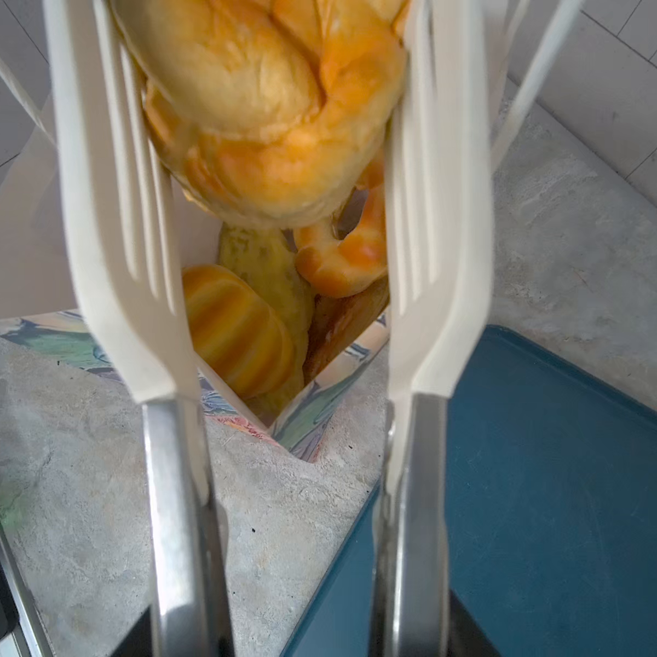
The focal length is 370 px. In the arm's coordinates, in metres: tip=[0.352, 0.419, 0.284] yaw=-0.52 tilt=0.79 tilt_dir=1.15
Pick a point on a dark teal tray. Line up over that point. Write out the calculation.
Dark teal tray: pixel (609, 523)
Spot straight below the gripper: (320, 506)
Error right in the picture ≈ 0.244 m
Error up in the picture ≈ -0.011 m
Picture right, in the arm's axes = (cos(yaw), sin(yaw)) = (cos(-0.52), sin(-0.52)) = (0.868, -0.497)
Picture up, in the arm's axes = (-sin(yaw), cos(yaw)) = (0.497, 0.868)
Move = error right × picture right + error up × picture up = 0.244 × (0.868, -0.497) + (-0.011) × (0.497, 0.868) = (0.206, -0.131) m
Goal = tip + move = (0.352, 0.419) + (0.206, -0.131) = (0.558, 0.288) m
Length of the move = √(0.206² + (-0.131)²) = 0.244 m
Already lined up (within 0.02 m)? 0.244 ≥ 0.02, so no
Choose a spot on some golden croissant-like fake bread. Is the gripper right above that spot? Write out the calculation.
Golden croissant-like fake bread: pixel (277, 78)
Spot straight below the gripper: (320, 506)
Error right in the picture ≈ 0.002 m
Error up in the picture ≈ 0.098 m
Picture right, in the arm's axes = (cos(yaw), sin(yaw)) = (cos(-0.52), sin(-0.52)) = (0.868, -0.497)
Picture up, in the arm's axes = (-sin(yaw), cos(yaw)) = (0.497, 0.868)
Move = error right × picture right + error up × picture up = 0.002 × (0.868, -0.497) + 0.098 × (0.497, 0.868) = (0.050, 0.084) m
Goal = tip + move = (0.352, 0.419) + (0.050, 0.084) = (0.402, 0.503) m
Length of the move = √(0.050² + 0.084²) = 0.098 m
Lined up (within 0.02 m)? 0.098 ≥ 0.02, so no
